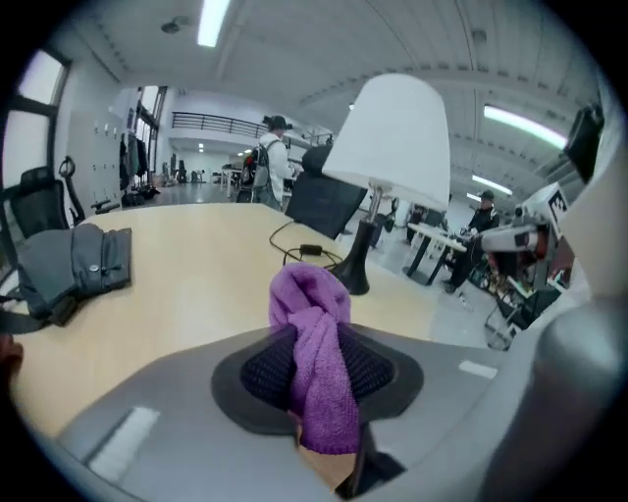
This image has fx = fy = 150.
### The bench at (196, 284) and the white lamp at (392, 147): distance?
About 33.0 centimeters, straight-line.

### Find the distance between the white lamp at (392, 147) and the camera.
Estimated at 12.8 centimeters.

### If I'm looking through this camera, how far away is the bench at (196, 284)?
The bench at (196, 284) sits about 20.1 centimeters away.

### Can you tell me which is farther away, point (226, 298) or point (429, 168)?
That's point (226, 298).

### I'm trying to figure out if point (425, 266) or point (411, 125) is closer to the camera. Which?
Point (411, 125), I think.

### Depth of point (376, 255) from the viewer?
Looks like 268.0 centimeters.

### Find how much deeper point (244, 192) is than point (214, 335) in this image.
131.3 centimeters.

